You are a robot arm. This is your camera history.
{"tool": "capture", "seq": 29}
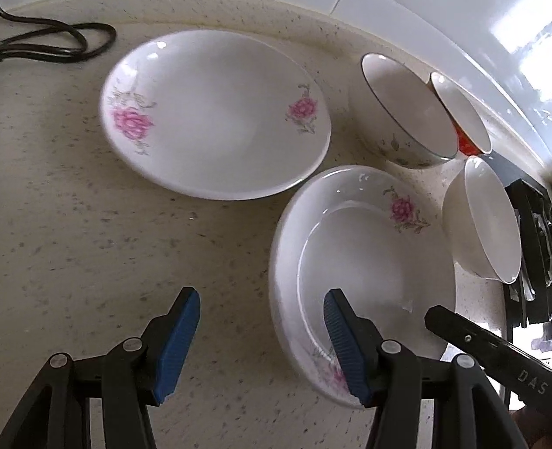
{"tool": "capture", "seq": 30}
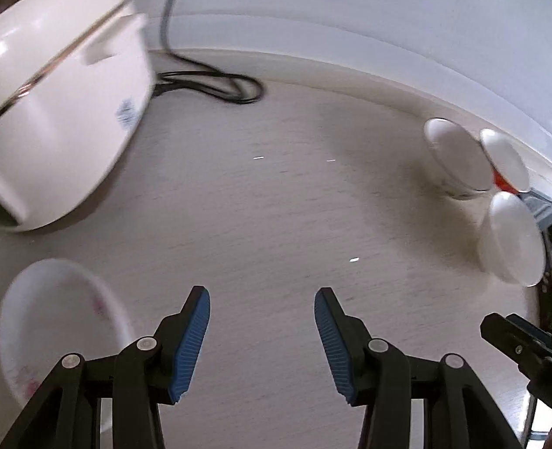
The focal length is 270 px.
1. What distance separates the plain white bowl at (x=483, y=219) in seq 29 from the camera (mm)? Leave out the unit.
213
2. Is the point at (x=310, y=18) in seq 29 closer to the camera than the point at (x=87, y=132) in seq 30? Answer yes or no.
no
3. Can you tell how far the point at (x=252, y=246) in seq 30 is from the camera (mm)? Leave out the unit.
242
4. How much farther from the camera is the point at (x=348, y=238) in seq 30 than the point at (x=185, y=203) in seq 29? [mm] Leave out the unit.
100
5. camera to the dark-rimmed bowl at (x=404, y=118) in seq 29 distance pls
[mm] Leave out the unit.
226
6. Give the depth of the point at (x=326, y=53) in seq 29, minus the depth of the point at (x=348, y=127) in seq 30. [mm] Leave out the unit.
-49
